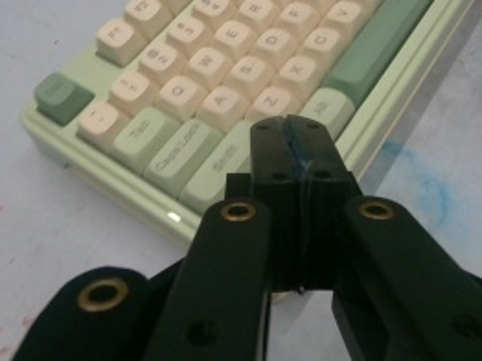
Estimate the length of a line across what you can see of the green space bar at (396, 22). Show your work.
Real span ≈ 1.8 cm
Endpoints: (377, 9), (410, 32)
Apparent span = √((410 - 377)² + (32 - 9)²) = 40 px
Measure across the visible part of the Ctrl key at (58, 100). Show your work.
Real span ≈ 1.8 cm
Endpoints: (48, 117), (71, 81)
Apparent span = √((71 - 48)² + (117 - 81)²) = 43 px
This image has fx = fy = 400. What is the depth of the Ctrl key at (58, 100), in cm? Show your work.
Distance from the camera = focal length · real span / apparent span = 400 · 1.8 / 43 = 16.7 cm
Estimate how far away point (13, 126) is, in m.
0.218
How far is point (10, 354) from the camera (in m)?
0.154
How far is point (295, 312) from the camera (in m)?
0.145
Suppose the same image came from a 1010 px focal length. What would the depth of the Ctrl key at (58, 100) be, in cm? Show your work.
Distance from the camera = focal length · real span / apparent span = 1010 · 1.8 / 43 = 42.3 cm
